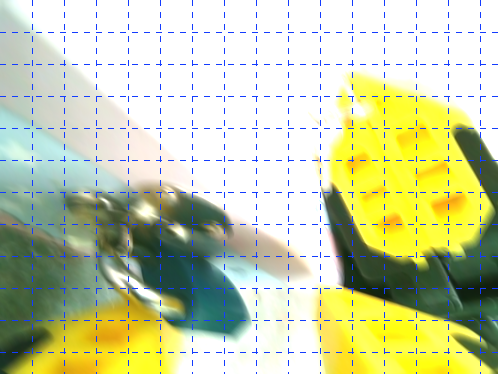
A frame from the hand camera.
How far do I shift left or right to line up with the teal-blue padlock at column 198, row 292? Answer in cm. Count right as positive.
-1.1

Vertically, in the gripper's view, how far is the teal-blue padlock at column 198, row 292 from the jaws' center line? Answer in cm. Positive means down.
-2.2

